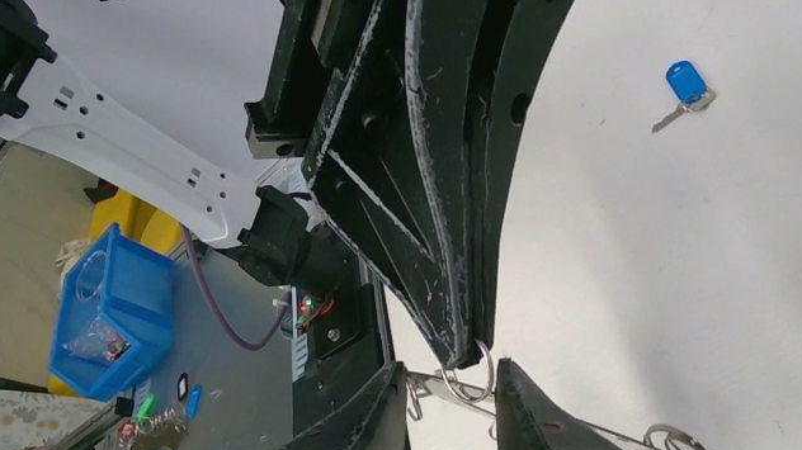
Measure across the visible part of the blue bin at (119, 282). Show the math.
Physical span ~ 24.6 cm
Edge pixels: (69, 385), (157, 253)
Span in pixels = sqrt((157 - 69)**2 + (385 - 253)**2) = 159 px
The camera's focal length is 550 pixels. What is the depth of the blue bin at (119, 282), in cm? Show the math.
Distance from the camera = focal length * physical span / span in pixels = 550 * 24.6 / 159 = 85.1 cm
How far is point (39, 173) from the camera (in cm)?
286.9
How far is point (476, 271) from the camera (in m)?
0.170
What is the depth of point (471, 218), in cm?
16.5
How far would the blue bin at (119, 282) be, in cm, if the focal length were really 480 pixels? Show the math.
Distance from the camera = focal length * physical span / span in pixels = 480 * 24.6 / 159 = 74.3 cm
